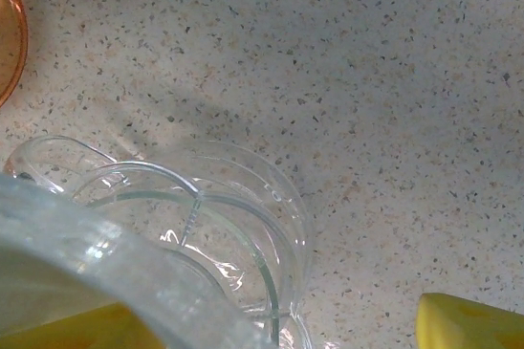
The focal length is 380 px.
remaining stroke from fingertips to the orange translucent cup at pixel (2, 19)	14.2 cm
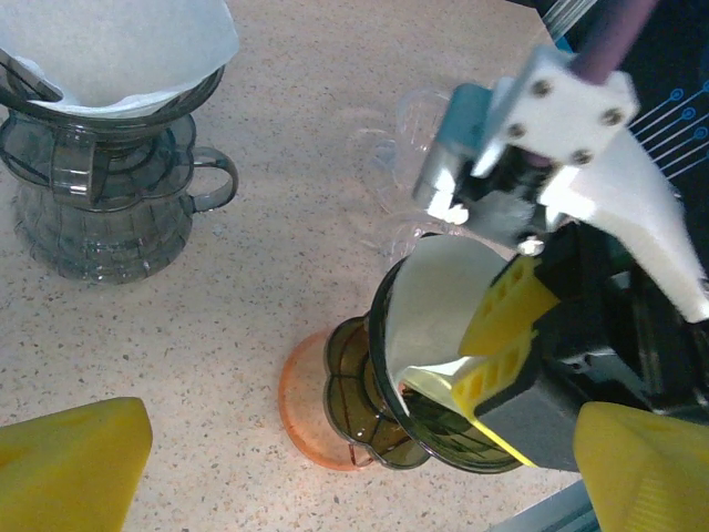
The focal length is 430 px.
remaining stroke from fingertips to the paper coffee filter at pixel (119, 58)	17.0 cm
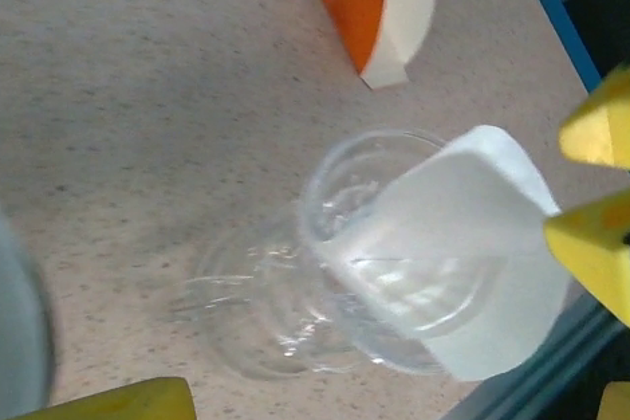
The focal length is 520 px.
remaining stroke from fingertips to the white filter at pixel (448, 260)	13.6 cm
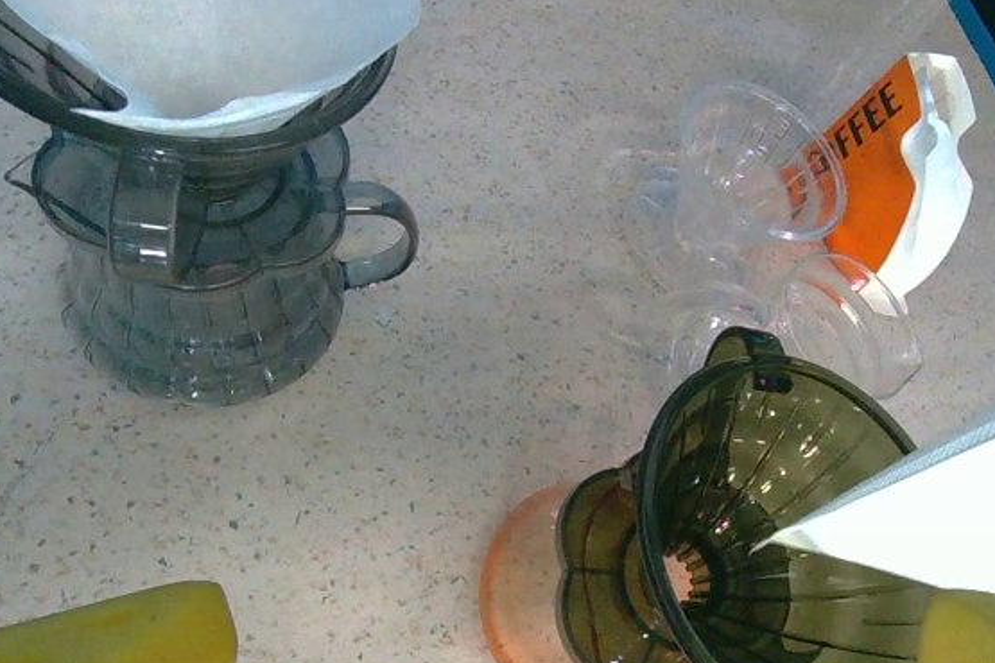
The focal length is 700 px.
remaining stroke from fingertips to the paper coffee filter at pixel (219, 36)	16.6 cm
